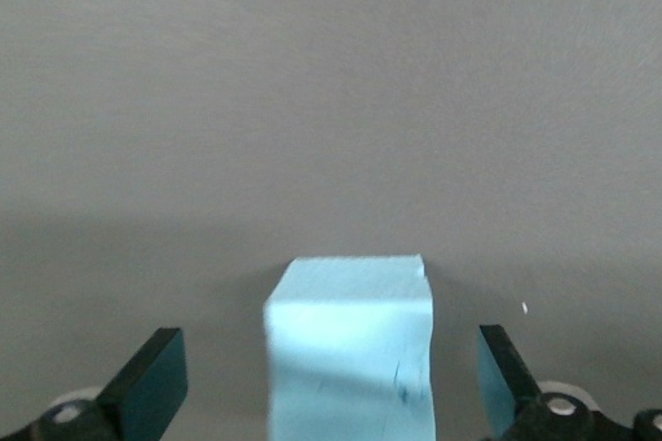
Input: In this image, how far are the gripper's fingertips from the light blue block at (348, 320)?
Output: ~18 mm
